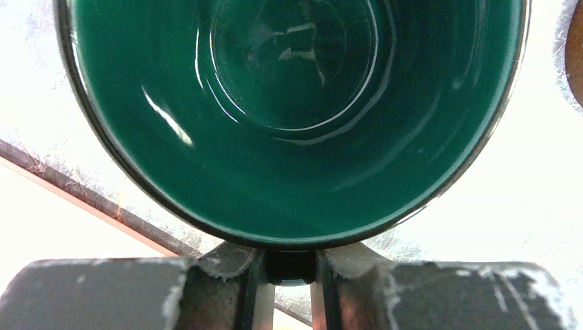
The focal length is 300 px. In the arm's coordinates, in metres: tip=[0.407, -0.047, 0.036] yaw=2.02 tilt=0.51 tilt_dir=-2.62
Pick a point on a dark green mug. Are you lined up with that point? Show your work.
Dark green mug: at (294, 116)
Spot straight below the gripper: (292, 203)
Error right in the image: about 0.002 m
Error up in the image: about 0.043 m
Image right, in the arm's axes = (cos(yaw), sin(yaw)) = (cos(2.02), sin(2.02)) = (-0.434, 0.901)
Image up, in the arm's axes = (-sin(yaw), cos(yaw)) = (-0.901, -0.434)
Move = error right * image right + error up * image up = 0.002 * (-0.434, 0.901) + 0.043 * (-0.901, -0.434) = (-0.040, -0.017) m
Target = tip + move = (0.407, -0.047) + (-0.040, -0.017) = (0.367, -0.064) m
Distance to move = sqrt((-0.040)^2 + (-0.017)^2) = 0.043 m
Lined up (within 0.02 m)? 0.043 >= 0.02, so no
